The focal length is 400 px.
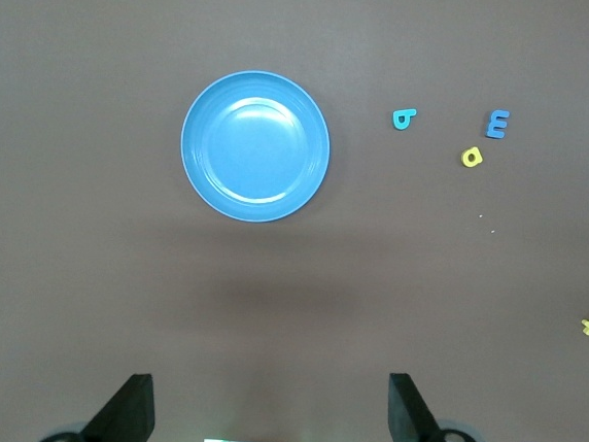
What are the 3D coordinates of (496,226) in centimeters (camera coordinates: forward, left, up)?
(58.1, -29.7, -0.8)

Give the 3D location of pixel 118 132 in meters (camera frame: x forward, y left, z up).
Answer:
(0.553, 0.242, 0.122)

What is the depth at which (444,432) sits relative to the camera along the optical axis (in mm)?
107

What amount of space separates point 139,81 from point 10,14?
17.8 cm

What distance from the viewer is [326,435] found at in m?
0.66

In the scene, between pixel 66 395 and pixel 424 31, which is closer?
pixel 424 31

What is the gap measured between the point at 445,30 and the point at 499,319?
1.416 feet

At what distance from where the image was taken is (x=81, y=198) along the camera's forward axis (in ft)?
1.88

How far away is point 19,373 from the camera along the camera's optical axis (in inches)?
24.96

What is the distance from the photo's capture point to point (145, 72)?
0.54 metres

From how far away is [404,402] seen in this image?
0.12 metres

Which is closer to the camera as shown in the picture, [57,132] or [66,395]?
[57,132]

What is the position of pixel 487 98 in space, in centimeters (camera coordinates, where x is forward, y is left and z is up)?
(54.3, -26.4, 16.7)

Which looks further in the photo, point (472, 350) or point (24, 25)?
point (472, 350)

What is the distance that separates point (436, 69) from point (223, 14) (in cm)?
28.8

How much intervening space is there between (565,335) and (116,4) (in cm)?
80.9

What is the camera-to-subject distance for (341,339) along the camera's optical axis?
2.032ft

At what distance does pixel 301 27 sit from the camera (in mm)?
524

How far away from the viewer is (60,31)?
1.724 feet

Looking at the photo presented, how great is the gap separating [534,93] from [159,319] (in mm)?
633

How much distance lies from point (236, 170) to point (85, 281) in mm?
288
